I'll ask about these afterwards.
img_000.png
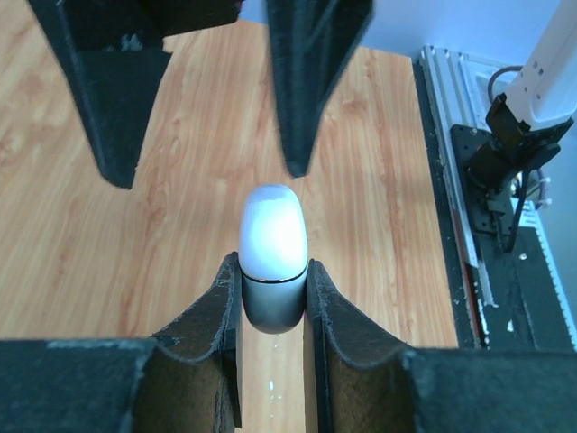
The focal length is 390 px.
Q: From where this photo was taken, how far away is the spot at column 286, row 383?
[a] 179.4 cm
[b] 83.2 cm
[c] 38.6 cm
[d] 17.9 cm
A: c
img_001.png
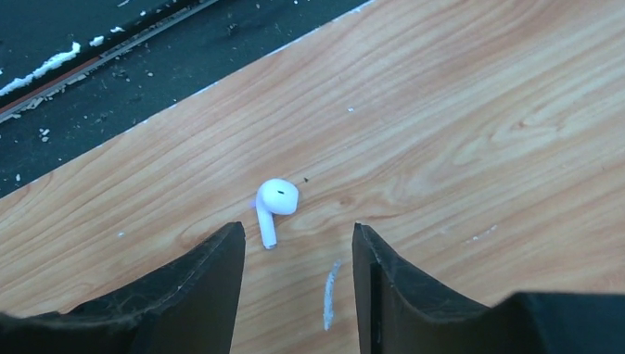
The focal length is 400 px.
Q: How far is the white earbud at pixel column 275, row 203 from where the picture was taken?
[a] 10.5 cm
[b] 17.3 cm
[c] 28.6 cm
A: b
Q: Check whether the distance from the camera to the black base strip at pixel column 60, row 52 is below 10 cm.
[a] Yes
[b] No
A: b
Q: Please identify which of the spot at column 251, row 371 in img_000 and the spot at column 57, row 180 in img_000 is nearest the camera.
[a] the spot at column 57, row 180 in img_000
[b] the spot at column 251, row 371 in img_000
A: b
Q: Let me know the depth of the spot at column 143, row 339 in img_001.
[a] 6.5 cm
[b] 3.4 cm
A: a
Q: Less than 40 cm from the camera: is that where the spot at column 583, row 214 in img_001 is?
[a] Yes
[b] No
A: a
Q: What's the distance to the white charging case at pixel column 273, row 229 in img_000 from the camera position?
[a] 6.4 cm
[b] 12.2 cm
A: b
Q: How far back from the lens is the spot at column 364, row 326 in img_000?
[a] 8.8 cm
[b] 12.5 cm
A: a
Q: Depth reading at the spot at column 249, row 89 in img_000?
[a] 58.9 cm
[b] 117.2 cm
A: a
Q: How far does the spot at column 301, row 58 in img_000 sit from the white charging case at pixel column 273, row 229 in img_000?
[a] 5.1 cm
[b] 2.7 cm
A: a
